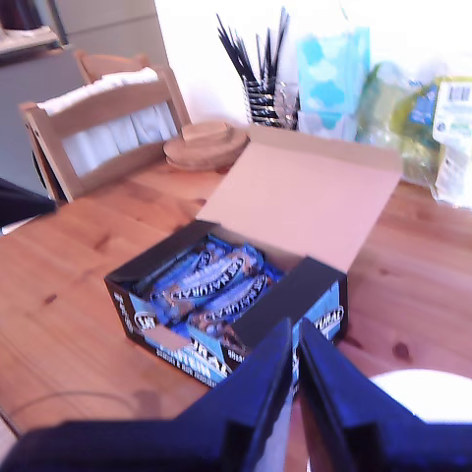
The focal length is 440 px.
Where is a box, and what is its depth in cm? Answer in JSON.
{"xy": [304, 197], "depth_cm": 54.4}
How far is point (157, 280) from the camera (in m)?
0.481
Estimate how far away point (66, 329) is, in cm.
56.6
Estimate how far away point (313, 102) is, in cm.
80.4
